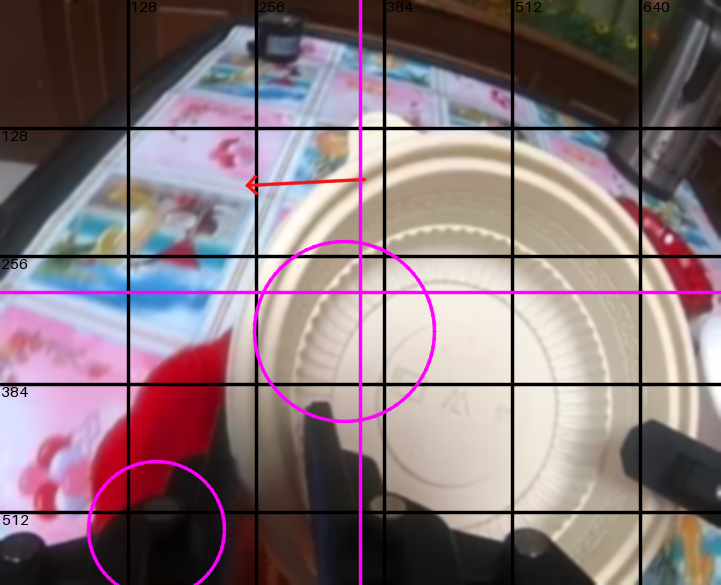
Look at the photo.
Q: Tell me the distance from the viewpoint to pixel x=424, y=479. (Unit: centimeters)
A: Along the camera's viewing axis, pixel x=424, y=479 is 13.9 centimeters out.
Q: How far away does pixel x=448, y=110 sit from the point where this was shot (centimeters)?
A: The camera is separated from pixel x=448, y=110 by 53.9 centimeters.
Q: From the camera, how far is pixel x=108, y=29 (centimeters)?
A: Looking through the camera, pixel x=108, y=29 is about 114.6 centimeters away.
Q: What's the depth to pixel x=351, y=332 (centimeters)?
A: Pixel x=351, y=332 is at a depth of 14.7 centimeters.
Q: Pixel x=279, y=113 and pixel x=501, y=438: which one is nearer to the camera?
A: Checking pixel x=279, y=113 against pixel x=501, y=438, the one with less depth is pixel x=501, y=438.
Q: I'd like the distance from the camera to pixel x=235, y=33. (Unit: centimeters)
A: Pixel x=235, y=33 is at a depth of 58.4 centimeters.
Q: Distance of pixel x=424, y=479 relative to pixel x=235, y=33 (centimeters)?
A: Going straight from pixel x=235, y=33 to pixel x=424, y=479 covers 64.9 centimeters.
